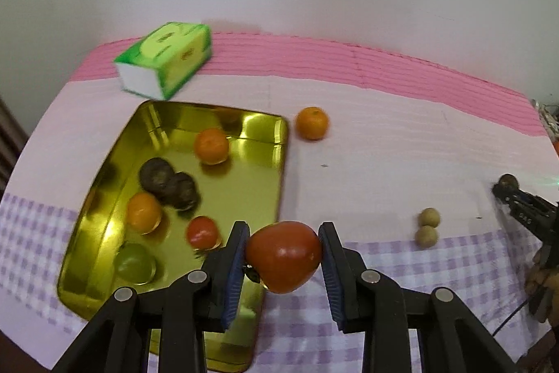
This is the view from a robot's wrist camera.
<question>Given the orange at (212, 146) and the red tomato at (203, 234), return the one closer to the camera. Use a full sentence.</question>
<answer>From the camera's viewpoint, the closer of the orange at (212, 146) and the red tomato at (203, 234) is the red tomato.</answer>
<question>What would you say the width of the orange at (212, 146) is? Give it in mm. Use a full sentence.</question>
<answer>A gripper closing on the orange at (212, 146) needs an opening of about 38 millimeters.</answer>
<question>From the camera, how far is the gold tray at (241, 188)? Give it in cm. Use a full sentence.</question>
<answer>The gold tray at (241, 188) sits 25.8 centimeters from the camera.</answer>
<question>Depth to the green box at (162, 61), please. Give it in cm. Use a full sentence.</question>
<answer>The green box at (162, 61) appears at a camera distance of 28.3 centimeters.</answer>
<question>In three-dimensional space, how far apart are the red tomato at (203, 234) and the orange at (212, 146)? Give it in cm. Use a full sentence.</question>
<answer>The red tomato at (203, 234) and the orange at (212, 146) sit about 9.3 centimeters from each other.</answer>
